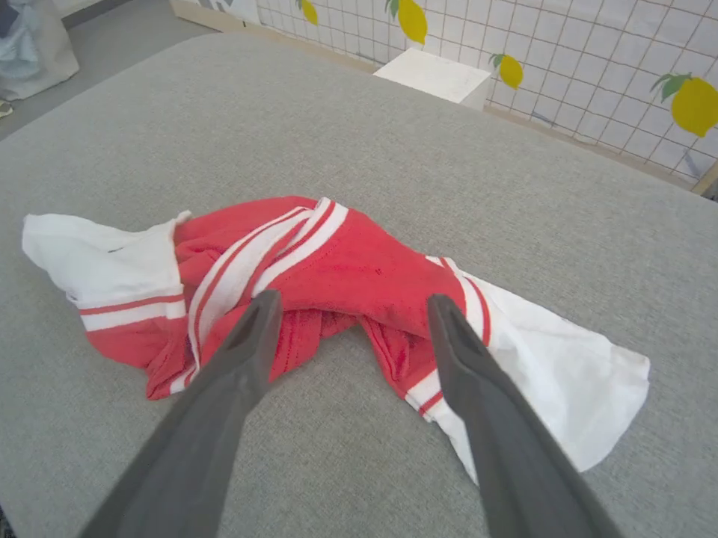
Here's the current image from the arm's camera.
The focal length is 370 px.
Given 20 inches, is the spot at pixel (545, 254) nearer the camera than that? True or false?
True.
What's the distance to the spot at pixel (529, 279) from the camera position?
About 9.9 inches.
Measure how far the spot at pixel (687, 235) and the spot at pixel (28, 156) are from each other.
About 24.3 inches.
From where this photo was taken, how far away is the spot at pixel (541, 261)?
About 10.3 inches.
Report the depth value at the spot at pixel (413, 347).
About 8.4 inches.
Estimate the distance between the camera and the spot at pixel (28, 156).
About 14.6 inches.
